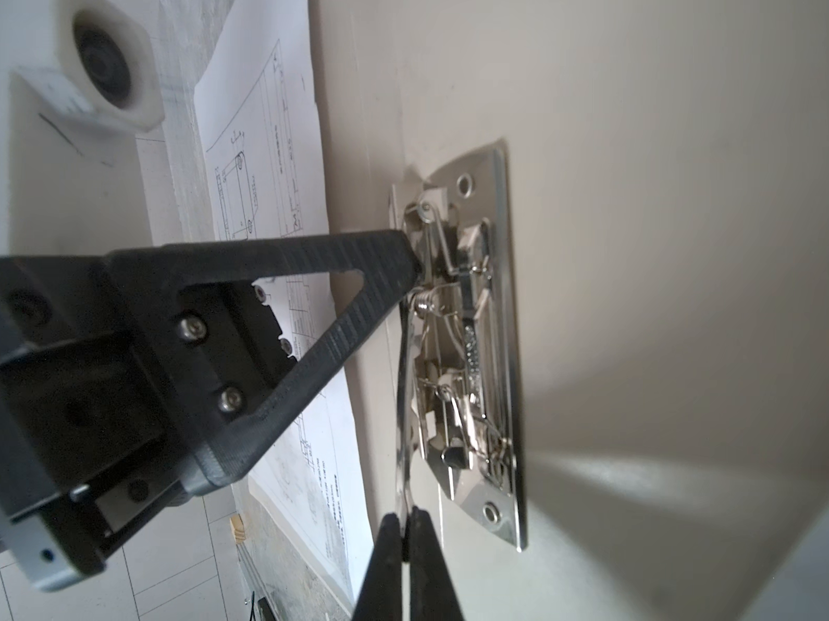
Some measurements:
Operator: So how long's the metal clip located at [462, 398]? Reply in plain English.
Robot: 9.8 cm end to end.
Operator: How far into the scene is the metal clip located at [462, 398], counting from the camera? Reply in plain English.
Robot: About 10.6 cm.
